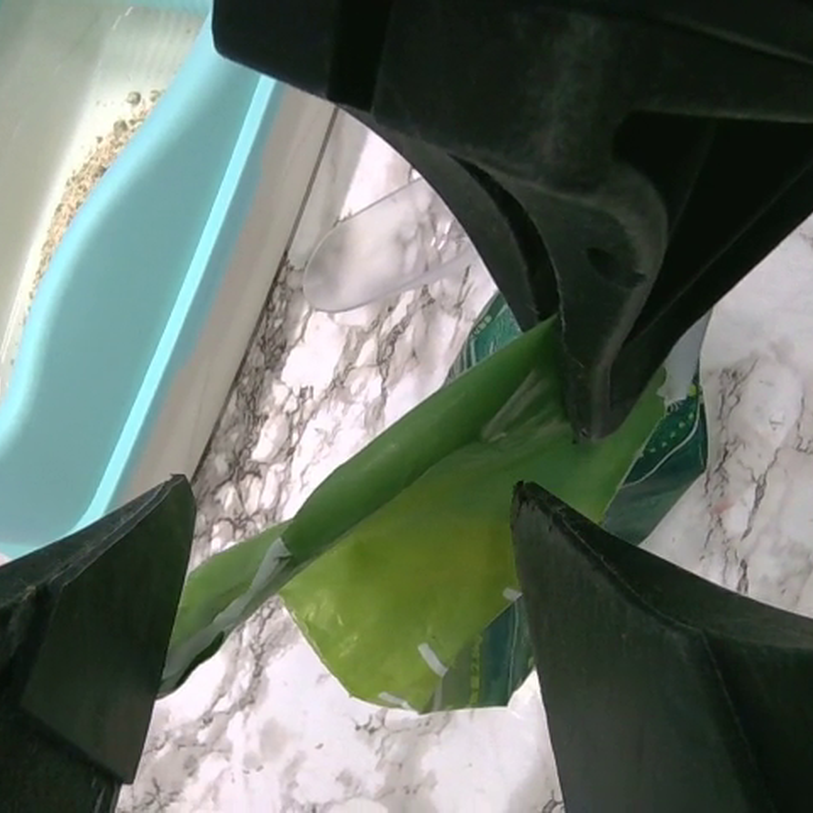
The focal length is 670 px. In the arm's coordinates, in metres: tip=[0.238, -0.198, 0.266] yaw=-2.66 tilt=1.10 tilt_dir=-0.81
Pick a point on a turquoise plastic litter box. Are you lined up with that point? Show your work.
Turquoise plastic litter box: at (19, 464)
Where the gripper would land if it went straight down: (384, 499)
Error right in the image ≈ -0.276 m
Error up in the image ≈ 0.026 m
Image right, in the arm's axes = (cos(yaw), sin(yaw)) = (cos(-2.66), sin(-2.66)) = (-0.886, -0.463)
Image up, in the arm's axes = (-sin(yaw), cos(yaw)) = (0.463, -0.886)
Move = error right × image right + error up × image up = -0.276 × (-0.886, -0.463) + 0.026 × (0.463, -0.886) = (0.257, 0.105) m
New position = tip + move = (0.238, -0.198) + (0.257, 0.105) = (0.495, -0.093) m
Length of the move = √(0.257² + 0.105²) = 0.278 m
Lined up (within 0.02 m)? 0.278 ≥ 0.02, so no
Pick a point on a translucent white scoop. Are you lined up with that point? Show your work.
Translucent white scoop: at (405, 241)
Where the gripper would land if it went straight down: (384, 499)
Error right in the image ≈ -0.105 m (measured in the arm's xy plane; from this camera angle, the point appears right of the landing spot)
Error up in the image ≈ 0.175 m
Image right, in the arm's axes = (cos(yaw), sin(yaw)) = (cos(-2.66), sin(-2.66)) = (-0.886, -0.463)
Image up, in the arm's axes = (-sin(yaw), cos(yaw)) = (0.463, -0.886)
Move = error right × image right + error up × image up = -0.105 × (-0.886, -0.463) + 0.175 × (0.463, -0.886) = (0.174, -0.106) m
New position = tip + move = (0.238, -0.198) + (0.174, -0.106) = (0.412, -0.304) m
Length of the move = √(0.174² + (-0.106)²) = 0.204 m
Lined up (within 0.02 m)? 0.204 ≥ 0.02, so no
